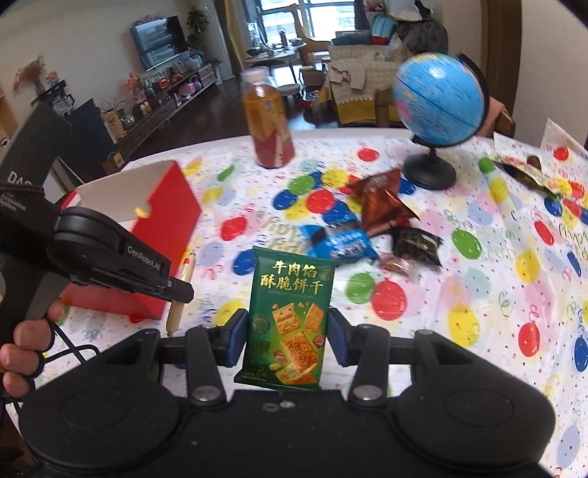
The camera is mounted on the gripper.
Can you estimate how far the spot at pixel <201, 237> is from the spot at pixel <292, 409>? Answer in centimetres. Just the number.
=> 38.0
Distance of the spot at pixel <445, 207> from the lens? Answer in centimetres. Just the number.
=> 35.4
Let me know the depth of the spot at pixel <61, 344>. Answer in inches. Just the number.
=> 12.3
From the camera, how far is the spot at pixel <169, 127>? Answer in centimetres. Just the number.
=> 286.7
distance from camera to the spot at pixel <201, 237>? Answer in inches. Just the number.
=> 15.9
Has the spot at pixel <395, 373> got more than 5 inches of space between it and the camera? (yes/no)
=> yes
